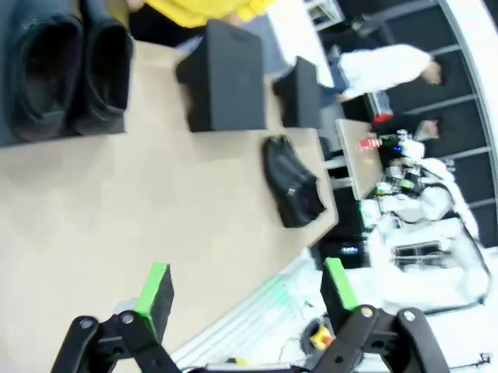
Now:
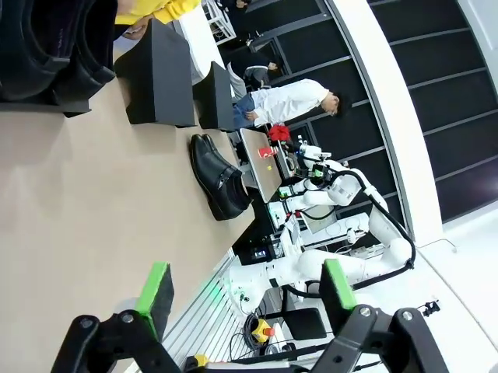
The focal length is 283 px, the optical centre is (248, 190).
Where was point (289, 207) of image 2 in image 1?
[383, 206]
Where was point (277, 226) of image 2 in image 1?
[366, 225]
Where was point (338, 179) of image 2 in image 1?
[426, 190]
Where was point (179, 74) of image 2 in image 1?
[247, 75]
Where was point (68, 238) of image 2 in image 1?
[103, 252]
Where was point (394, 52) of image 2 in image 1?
out of view
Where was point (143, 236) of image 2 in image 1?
[189, 248]
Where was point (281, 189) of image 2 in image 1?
[378, 184]
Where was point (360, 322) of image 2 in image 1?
on the gripper
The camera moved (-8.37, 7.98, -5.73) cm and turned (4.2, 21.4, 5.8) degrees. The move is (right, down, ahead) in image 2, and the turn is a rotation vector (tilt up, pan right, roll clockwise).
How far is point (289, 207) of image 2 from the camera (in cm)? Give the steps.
Same point in image 1: (383, 206)
Lens distortion: too large to triangulate
Depth ~ 228.8 cm
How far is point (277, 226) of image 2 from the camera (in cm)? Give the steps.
Same point in image 1: (366, 225)
Lens distortion: too large to triangulate
Depth ~ 223.6 cm
